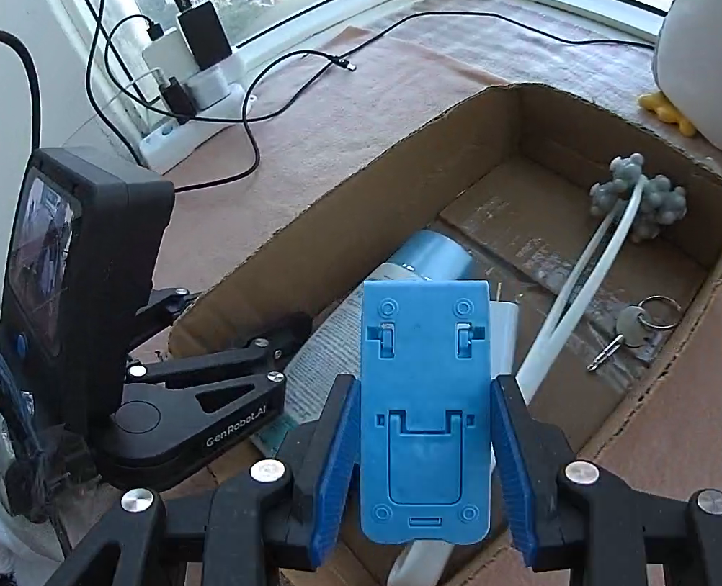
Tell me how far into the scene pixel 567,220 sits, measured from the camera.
Approx. 24.3 centimeters
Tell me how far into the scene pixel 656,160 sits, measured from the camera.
Approx. 19.1 centimeters
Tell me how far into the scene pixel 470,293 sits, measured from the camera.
Approx. 12.2 centimeters
